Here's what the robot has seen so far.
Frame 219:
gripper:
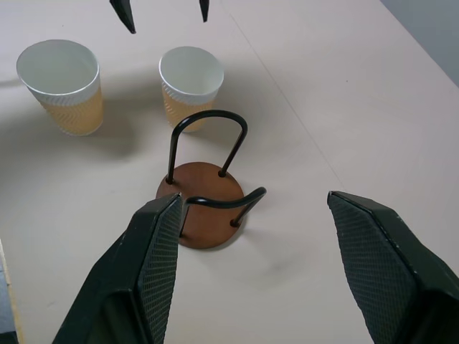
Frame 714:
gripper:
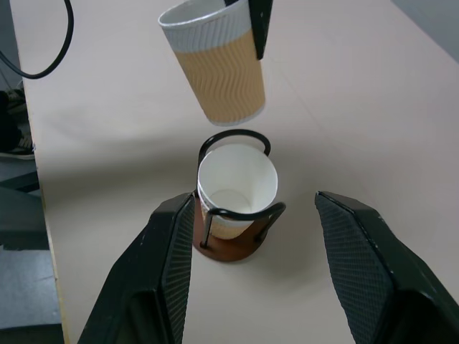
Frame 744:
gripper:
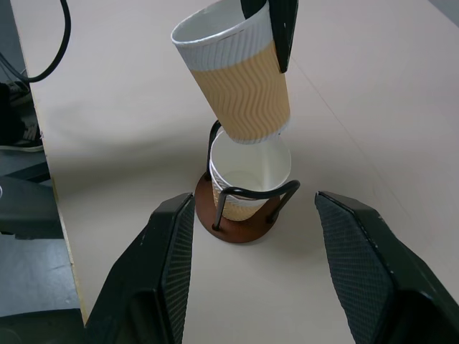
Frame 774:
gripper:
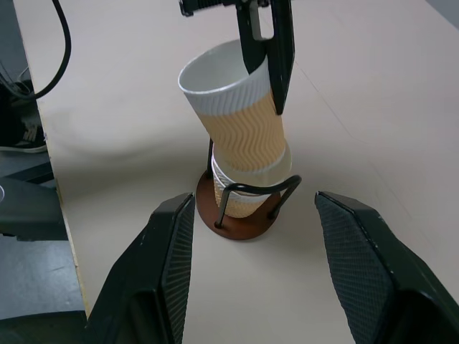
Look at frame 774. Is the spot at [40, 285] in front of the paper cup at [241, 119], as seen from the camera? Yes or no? No.
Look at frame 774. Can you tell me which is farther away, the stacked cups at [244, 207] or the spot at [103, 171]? spot at [103, 171]
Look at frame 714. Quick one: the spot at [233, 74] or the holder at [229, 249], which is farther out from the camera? holder at [229, 249]
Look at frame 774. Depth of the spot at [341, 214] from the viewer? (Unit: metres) 0.083
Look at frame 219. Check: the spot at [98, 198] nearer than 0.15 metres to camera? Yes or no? No.
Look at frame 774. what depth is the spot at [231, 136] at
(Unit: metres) 0.196
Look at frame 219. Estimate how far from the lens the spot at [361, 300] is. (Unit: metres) 0.081
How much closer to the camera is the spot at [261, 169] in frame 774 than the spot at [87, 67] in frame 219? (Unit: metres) 0.074
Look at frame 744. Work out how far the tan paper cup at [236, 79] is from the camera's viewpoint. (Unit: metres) 0.167
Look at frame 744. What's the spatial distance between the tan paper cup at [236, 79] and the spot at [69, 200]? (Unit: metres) 0.278
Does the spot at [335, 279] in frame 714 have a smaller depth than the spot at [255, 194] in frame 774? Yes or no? Yes.
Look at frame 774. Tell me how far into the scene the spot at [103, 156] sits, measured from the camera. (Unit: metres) 0.369
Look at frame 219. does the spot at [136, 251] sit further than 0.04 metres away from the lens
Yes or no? Yes.
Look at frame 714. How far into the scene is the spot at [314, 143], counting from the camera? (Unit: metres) 0.410
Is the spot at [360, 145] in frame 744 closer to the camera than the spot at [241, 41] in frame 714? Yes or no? No.
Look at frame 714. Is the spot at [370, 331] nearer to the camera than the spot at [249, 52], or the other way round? spot at [370, 331]
